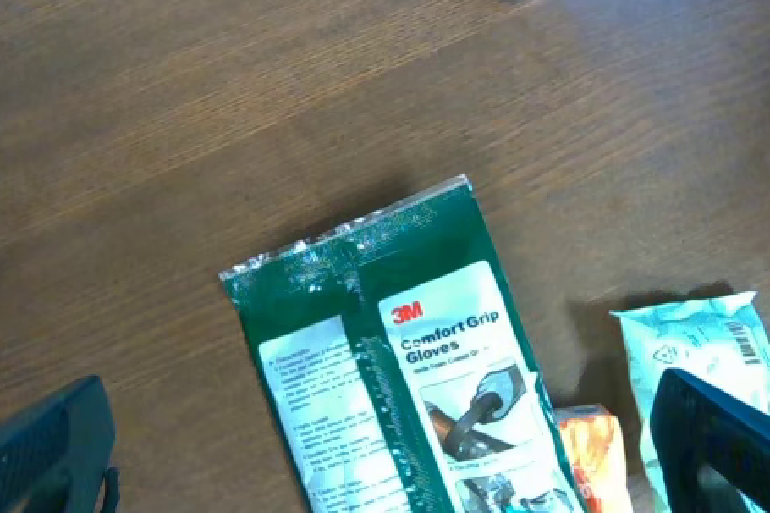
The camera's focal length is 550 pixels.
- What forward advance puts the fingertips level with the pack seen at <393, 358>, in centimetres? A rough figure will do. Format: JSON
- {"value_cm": 14}
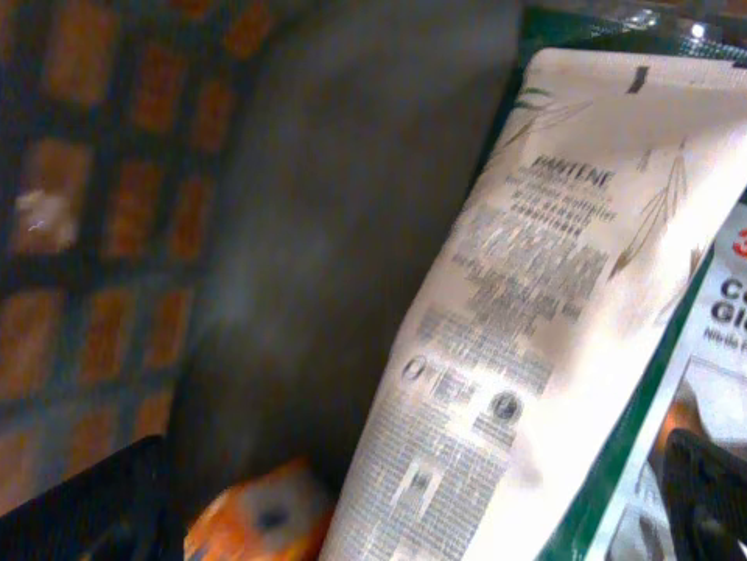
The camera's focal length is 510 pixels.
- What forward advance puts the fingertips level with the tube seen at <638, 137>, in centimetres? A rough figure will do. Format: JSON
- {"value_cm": 6}
